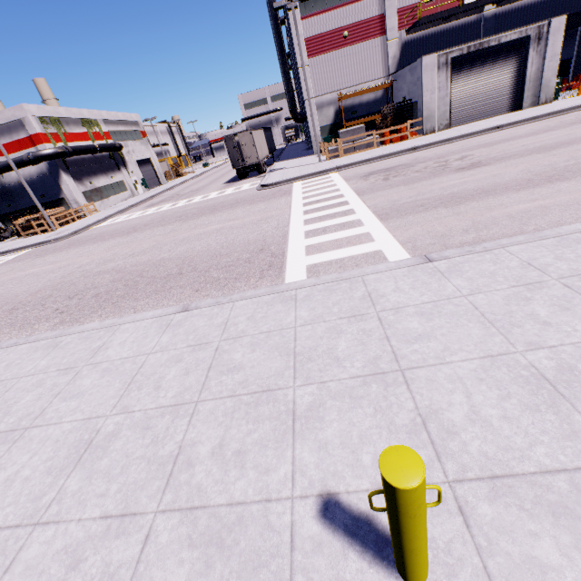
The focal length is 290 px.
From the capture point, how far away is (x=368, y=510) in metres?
2.32

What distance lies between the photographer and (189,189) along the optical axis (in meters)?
33.5

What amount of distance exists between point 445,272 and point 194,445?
4624mm

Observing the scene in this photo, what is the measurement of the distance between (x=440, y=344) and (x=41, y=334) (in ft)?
27.5

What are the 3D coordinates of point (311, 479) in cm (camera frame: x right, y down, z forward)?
(19, 171, 262)

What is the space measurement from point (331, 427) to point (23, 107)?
4042 cm

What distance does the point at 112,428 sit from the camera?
12.3 feet

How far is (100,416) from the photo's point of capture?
3998 mm

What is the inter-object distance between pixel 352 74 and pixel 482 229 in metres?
27.4

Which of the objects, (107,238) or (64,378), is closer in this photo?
(64,378)

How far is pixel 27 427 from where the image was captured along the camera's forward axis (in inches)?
164

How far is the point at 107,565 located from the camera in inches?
95.4

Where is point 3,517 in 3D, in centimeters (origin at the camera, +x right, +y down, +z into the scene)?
(-299, 237, 303)

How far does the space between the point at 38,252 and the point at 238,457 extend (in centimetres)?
2370

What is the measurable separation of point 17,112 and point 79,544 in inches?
1576

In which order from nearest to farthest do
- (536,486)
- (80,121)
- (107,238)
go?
(536,486)
(107,238)
(80,121)

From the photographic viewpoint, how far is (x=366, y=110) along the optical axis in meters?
28.2

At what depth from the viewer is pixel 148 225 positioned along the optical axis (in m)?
18.4

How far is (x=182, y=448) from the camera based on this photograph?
323 cm

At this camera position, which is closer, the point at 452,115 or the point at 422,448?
the point at 422,448

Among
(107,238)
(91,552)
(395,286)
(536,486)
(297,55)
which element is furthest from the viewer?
(297,55)

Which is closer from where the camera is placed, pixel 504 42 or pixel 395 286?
pixel 395 286

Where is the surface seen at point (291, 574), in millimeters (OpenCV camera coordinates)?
(10, 2047, 2096)
